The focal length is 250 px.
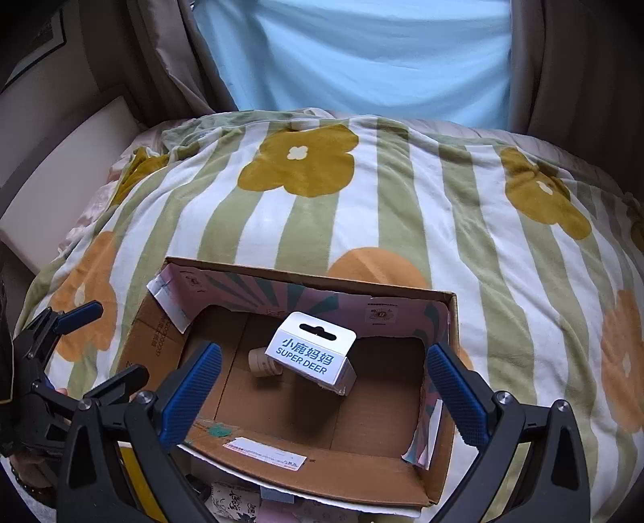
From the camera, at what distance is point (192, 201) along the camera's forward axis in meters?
0.411

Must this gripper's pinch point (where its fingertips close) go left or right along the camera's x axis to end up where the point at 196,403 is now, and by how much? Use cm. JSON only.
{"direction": "left", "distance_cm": 5.2}

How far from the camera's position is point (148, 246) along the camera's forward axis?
36.5cm

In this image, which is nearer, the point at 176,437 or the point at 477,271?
the point at 176,437

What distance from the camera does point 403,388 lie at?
0.232 metres

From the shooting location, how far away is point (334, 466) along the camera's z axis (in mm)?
156

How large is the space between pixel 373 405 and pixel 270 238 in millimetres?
261

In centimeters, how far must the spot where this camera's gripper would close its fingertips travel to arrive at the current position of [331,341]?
6.7

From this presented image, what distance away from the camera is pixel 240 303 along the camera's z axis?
0.286 metres

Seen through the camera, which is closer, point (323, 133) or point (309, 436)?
point (309, 436)

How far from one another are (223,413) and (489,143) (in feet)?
2.435

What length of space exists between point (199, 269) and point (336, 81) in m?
0.835

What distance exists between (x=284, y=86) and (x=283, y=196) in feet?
2.163

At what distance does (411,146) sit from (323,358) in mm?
495

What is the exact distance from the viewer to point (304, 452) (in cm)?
18.1

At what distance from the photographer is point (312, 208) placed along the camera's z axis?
0.386 m

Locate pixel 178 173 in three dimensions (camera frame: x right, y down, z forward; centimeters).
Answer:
(-32.6, -23.1, 46.1)

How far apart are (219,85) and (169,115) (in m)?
0.249

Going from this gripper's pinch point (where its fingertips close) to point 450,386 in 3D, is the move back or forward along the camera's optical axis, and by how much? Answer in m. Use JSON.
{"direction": "back", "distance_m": 0.045}

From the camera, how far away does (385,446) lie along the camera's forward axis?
0.201 m

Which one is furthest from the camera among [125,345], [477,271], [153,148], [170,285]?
[153,148]

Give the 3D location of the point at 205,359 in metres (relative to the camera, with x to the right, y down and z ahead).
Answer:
(-0.050, 0.036, 0.093)

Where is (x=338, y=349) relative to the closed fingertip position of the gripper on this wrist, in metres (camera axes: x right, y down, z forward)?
(0.012, 0.021, 0.058)

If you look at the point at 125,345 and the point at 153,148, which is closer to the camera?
the point at 125,345

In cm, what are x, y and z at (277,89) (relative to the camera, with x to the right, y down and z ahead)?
(-17.0, -71.1, 74.1)

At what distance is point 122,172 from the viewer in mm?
505

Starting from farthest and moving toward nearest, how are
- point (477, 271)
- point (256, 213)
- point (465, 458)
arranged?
point (256, 213), point (477, 271), point (465, 458)
